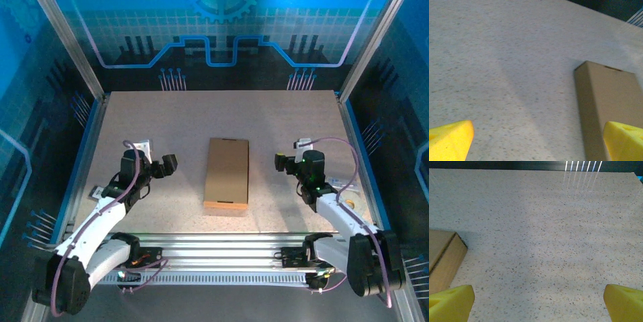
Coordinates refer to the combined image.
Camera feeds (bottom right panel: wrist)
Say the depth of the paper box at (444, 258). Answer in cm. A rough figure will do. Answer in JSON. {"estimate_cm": 20}
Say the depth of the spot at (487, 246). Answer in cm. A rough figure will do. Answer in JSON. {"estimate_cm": 27}
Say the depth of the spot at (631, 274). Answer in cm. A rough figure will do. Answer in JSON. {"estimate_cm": 23}
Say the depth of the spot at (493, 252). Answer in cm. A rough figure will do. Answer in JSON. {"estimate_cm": 26}
